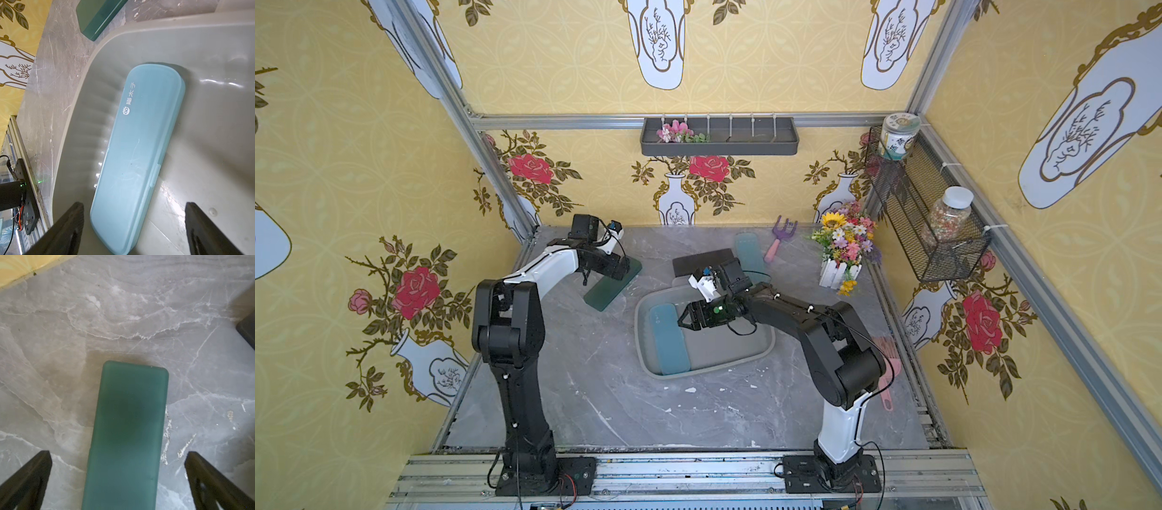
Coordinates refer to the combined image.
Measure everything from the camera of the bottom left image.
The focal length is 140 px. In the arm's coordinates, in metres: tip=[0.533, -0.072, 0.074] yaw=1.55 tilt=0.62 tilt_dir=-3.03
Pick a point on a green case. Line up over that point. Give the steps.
Green case: at (129, 431)
Where the gripper would land: (119, 440)
Gap right in the image ≈ 0.010 m
Gap up in the image ≈ 0.008 m
Image right, in the arm's axes = (cos(yaw), sin(yaw)) = (cos(1.55), sin(1.55)) = (0.021, 1.000)
Image up, in the arm's axes = (-sin(yaw), cos(yaw)) = (-1.000, 0.021)
Move = gap right × image right + gap up × image up = 0.010 × (0.021, 1.000) + 0.008 × (-1.000, 0.021) = (-0.008, 0.010) m
Target = tip + move = (0.533, -0.072) + (-0.008, 0.010) = (0.525, -0.062) m
Length of the move = √((-0.008)² + 0.010²) = 0.013 m
Lined up already (within 0.02 m)? 0.013 < 0.02, so yes
